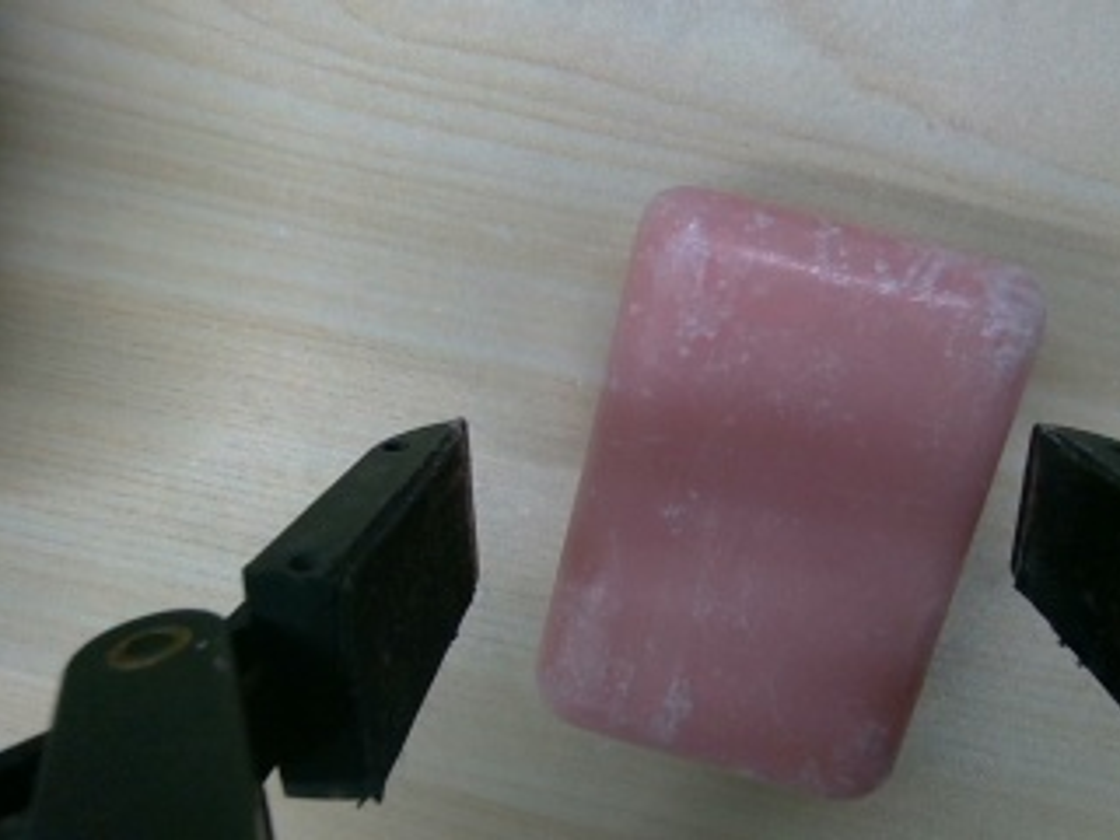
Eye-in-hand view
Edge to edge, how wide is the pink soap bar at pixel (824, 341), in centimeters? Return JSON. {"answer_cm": 5}
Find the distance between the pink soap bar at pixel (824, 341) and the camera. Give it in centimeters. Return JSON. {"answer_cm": 9}
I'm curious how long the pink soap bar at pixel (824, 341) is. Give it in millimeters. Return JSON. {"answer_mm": 74}
